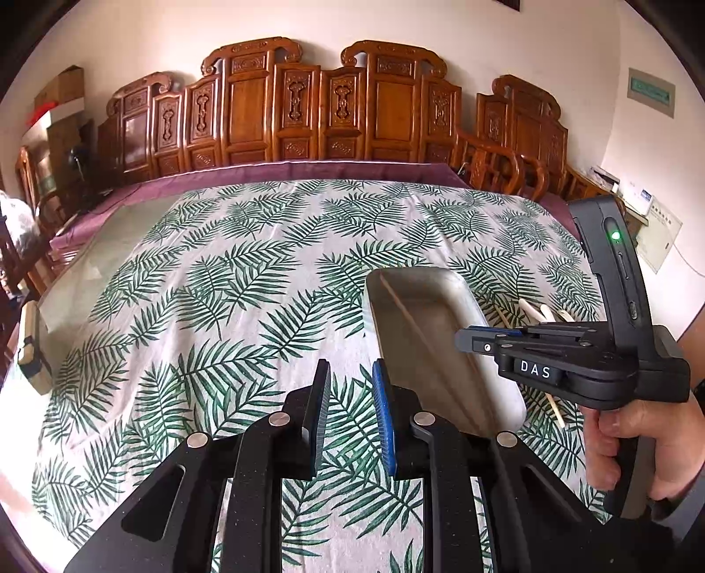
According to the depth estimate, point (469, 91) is one thousand nineteen millimetres from the camera.
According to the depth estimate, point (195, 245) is four hundred twenty-three millimetres from the camera.
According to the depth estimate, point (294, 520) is one hundred sixty-four millimetres from the camera.
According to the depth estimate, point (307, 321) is three hundred nineteen millimetres from the camera.
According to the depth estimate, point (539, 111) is one thousand three millimetres from the camera.
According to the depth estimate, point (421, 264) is four hundred eleven millimetres from the camera.
